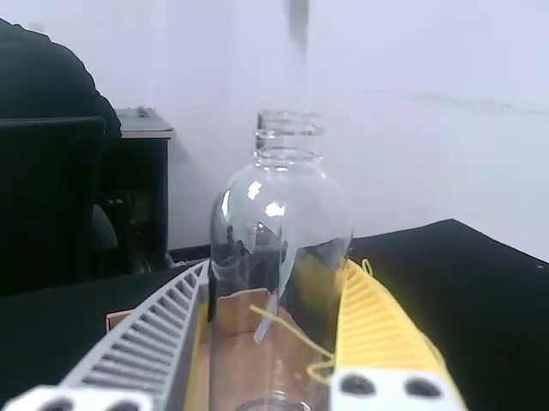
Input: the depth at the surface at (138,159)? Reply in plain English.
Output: The depth of the surface at (138,159) is 61.0 inches.
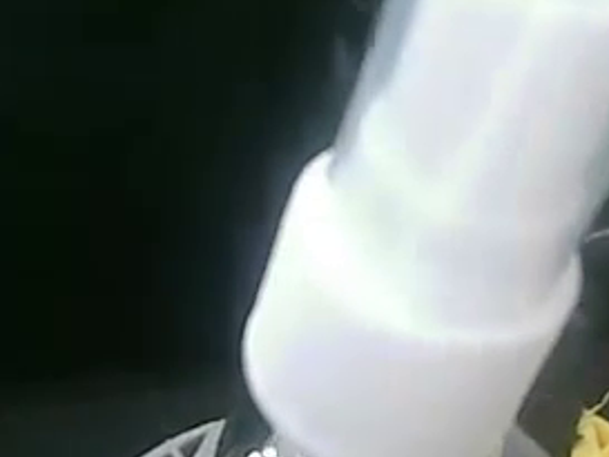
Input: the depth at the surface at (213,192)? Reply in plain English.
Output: The depth of the surface at (213,192) is 19.1 inches.
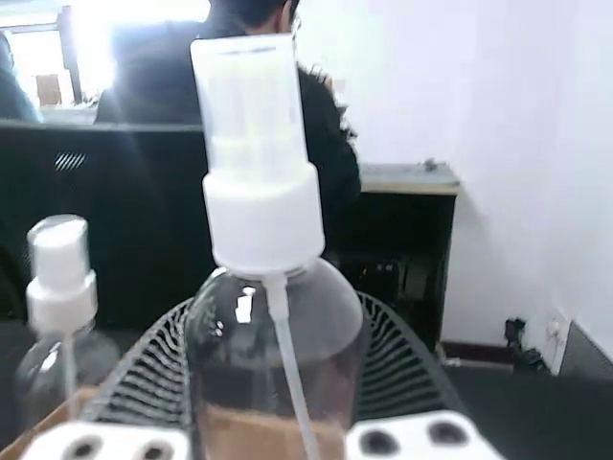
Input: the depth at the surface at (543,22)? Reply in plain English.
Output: The depth of the surface at (543,22) is 49.5 inches.
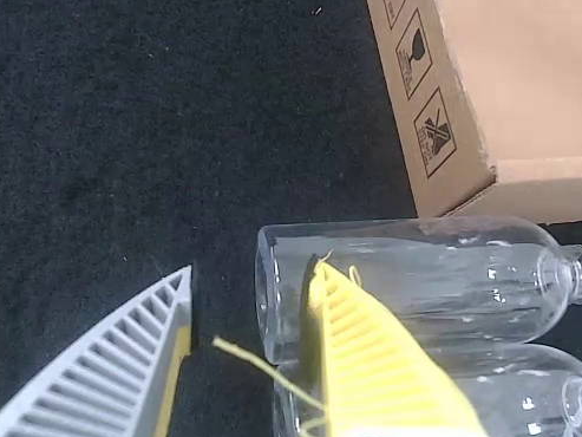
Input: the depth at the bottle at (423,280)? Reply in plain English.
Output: The depth of the bottle at (423,280) is 6.3 inches.
